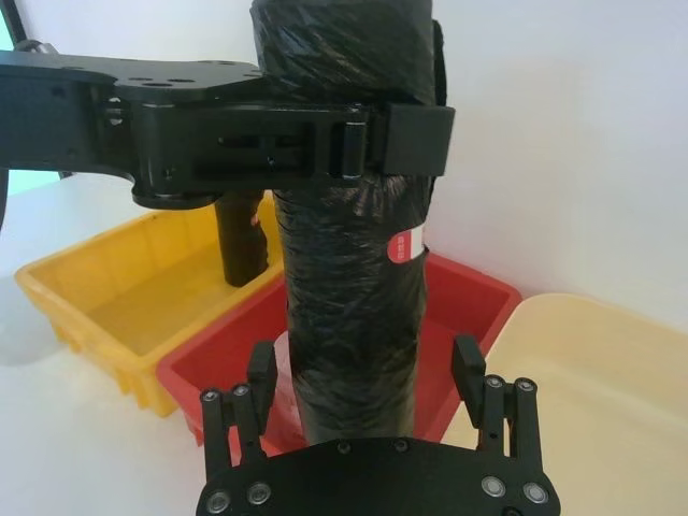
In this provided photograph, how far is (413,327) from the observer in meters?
0.163

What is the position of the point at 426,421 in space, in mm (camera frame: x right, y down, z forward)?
(64, 132, 338)

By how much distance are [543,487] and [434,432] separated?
163 mm

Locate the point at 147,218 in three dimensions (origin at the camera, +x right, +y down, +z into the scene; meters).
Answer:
(-0.214, -0.042, 0.453)

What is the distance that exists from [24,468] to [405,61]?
0.375m

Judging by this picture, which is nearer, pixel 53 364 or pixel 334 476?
pixel 334 476

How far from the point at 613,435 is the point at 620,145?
8.69 inches

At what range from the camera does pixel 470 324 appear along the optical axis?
41.0 centimetres

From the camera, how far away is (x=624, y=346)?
1.108 ft

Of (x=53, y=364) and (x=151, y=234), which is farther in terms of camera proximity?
(x=151, y=234)

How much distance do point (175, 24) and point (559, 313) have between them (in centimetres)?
51.1

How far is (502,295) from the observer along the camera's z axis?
38.1 cm

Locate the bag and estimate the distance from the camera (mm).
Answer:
[349, 280], 143 mm

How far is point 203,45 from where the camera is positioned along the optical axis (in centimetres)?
47.7

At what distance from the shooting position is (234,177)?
12.0 centimetres

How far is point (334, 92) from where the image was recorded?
0.399 feet

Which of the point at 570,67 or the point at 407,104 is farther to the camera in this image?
the point at 570,67

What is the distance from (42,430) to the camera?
1.073ft
